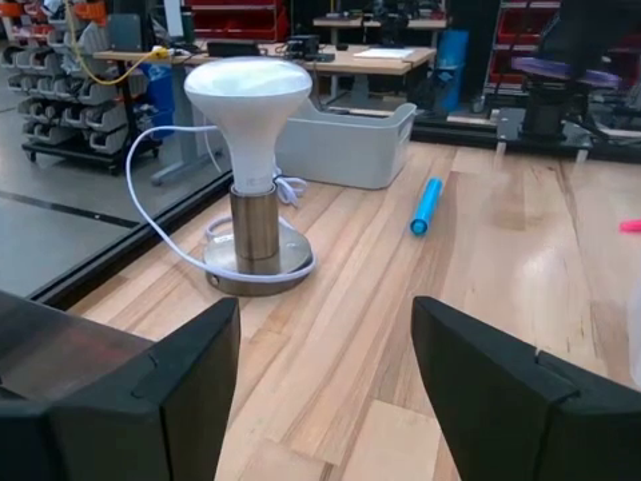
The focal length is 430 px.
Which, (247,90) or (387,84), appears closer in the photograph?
(247,90)

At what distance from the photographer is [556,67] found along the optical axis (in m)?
0.606

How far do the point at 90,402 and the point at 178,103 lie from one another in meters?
3.341

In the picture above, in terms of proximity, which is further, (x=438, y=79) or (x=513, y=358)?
(x=438, y=79)

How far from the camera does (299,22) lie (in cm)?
477.1

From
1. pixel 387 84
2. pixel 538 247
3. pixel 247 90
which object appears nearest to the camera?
pixel 247 90

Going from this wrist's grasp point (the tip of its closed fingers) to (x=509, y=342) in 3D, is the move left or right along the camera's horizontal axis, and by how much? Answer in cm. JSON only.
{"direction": "right", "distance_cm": 3.2}

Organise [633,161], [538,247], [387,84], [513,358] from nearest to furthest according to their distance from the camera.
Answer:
[513,358] < [538,247] < [633,161] < [387,84]

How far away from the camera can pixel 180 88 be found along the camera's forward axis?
2.959 meters

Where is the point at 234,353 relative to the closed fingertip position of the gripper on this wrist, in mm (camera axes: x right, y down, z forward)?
(-22, 5, -16)

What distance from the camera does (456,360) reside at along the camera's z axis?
86 mm

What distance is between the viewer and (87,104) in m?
2.847

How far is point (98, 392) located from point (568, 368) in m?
0.072

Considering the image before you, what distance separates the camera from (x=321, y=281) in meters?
0.382

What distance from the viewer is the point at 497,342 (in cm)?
8.1

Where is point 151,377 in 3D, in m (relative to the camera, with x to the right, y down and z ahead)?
(-0.026, 0.021, 0.063)

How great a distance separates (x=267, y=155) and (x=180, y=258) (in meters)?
0.147

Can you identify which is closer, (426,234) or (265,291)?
(265,291)

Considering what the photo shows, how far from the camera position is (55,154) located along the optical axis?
3058 mm

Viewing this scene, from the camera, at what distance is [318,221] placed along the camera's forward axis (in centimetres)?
48.3

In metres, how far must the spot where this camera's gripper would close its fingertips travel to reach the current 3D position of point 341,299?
0.252

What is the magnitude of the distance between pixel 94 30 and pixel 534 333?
3.043 meters

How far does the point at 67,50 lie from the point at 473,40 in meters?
3.099

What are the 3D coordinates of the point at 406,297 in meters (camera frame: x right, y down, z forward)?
(0.071, 0.047, 0.365)

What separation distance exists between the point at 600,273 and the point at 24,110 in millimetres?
3709

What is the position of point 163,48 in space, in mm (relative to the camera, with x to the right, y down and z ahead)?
(-897, -1095, 2412)

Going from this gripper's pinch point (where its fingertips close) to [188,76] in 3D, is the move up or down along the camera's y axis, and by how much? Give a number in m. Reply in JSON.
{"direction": "up", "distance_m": 0.138}
